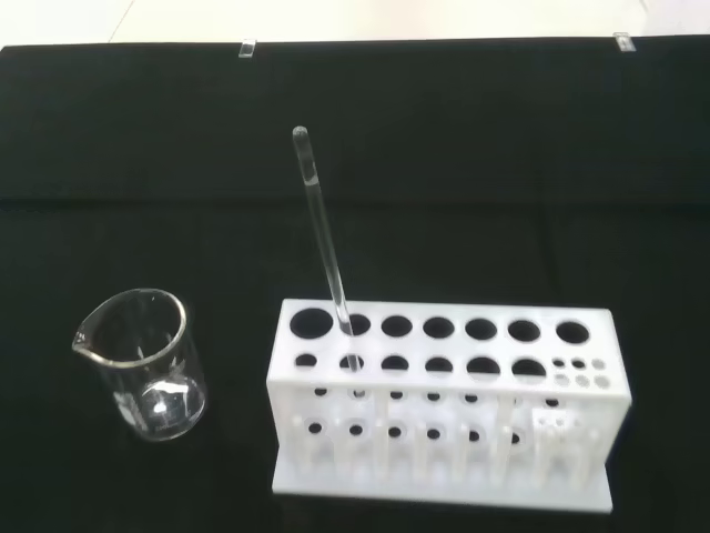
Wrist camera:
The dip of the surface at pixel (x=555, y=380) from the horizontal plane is 4 deg.
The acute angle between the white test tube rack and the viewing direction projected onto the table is 84 deg.
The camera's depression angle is 46 deg.
